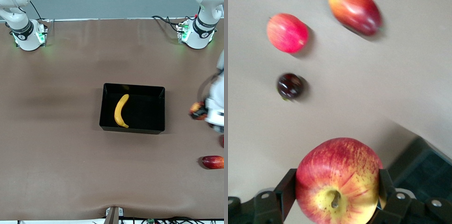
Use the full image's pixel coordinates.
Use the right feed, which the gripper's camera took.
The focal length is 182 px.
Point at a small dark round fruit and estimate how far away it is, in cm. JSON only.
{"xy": [290, 86], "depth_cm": 39.0}
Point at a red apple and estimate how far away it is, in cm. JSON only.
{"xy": [286, 32], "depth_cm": 34.8}
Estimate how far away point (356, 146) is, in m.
0.15
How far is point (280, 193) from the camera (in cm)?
11.8
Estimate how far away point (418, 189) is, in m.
0.45
